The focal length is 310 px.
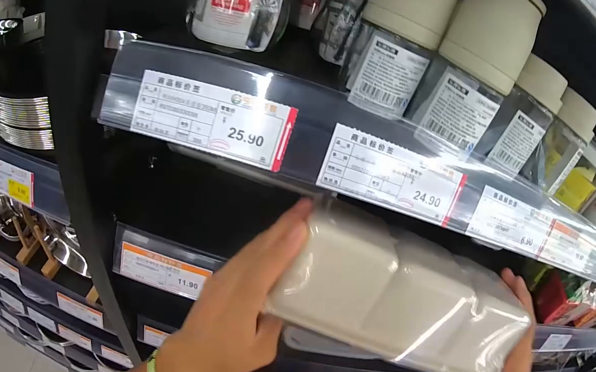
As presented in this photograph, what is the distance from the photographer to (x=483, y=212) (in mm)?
193

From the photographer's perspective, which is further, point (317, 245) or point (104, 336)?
point (104, 336)

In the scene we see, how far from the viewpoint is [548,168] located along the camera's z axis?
0.738 ft

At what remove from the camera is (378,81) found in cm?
18.8

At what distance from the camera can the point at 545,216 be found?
0.20 m

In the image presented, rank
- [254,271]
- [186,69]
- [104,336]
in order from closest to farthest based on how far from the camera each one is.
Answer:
[186,69]
[254,271]
[104,336]

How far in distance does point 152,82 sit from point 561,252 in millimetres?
356

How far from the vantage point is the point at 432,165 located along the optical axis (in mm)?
183

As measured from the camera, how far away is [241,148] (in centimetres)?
17.5

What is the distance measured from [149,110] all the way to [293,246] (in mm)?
121

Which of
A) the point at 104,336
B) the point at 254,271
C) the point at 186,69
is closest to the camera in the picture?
the point at 186,69

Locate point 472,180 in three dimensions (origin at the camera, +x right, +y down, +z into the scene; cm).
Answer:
(11.8, -0.5, 18.6)

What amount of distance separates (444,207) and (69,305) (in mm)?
549

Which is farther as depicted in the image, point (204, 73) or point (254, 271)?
point (254, 271)

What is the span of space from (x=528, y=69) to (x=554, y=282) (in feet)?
1.23

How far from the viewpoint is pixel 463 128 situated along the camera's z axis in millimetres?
174

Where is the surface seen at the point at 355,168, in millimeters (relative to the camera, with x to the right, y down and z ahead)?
(34, -10, 182)

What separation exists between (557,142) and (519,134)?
0.14 meters

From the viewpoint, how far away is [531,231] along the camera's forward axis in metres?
0.20

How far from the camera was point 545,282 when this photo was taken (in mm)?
374

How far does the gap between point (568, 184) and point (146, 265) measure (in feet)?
1.39

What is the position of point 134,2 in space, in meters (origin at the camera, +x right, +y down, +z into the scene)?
(-0.199, -0.230, 0.294)
